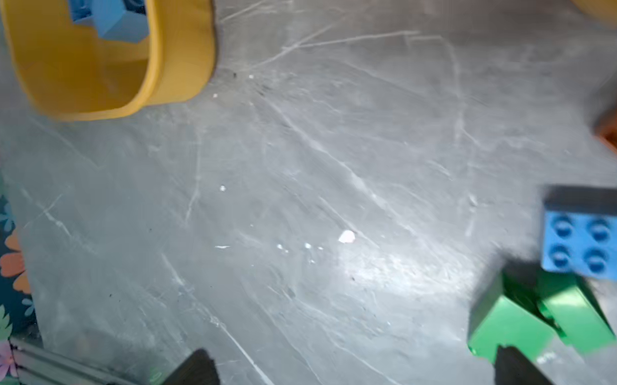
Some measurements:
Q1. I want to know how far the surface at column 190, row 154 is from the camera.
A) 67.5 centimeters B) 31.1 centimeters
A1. B) 31.1 centimeters

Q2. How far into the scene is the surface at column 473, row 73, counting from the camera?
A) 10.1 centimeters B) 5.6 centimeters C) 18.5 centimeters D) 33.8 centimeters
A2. C) 18.5 centimeters

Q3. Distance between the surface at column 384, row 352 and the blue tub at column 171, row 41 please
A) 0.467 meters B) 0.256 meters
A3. B) 0.256 meters

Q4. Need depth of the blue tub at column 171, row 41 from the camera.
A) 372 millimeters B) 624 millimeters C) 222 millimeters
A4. C) 222 millimeters

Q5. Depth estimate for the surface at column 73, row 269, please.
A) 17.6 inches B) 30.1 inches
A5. A) 17.6 inches

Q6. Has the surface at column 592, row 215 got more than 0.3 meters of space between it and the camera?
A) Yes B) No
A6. B) No

